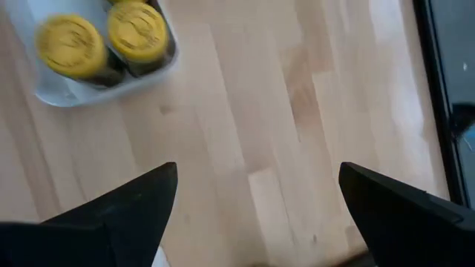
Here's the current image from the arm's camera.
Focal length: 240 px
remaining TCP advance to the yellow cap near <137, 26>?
The yellow cap near <137, 26>: 5.0 inches.
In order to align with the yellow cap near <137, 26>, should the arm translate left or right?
For the yellow cap near <137, 26>, it's left.
